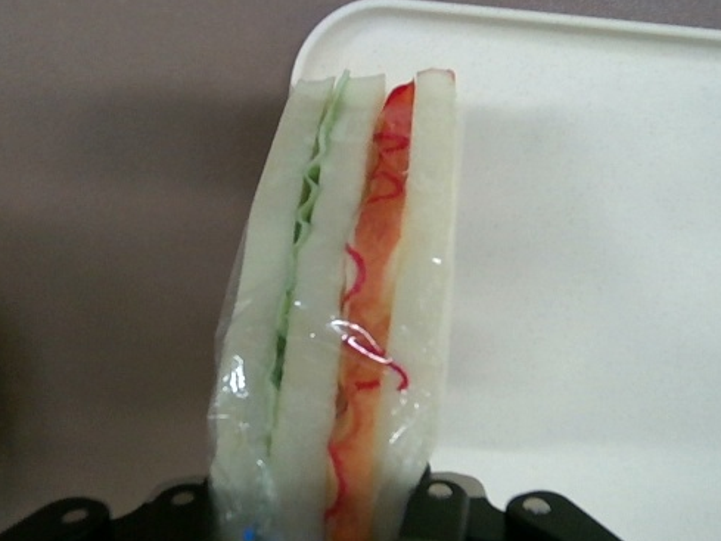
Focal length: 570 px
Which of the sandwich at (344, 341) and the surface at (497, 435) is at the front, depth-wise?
the sandwich at (344, 341)
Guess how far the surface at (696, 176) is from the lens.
21.0 centimeters
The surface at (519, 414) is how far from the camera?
25.4 centimeters
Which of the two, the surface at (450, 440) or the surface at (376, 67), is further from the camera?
the surface at (450, 440)
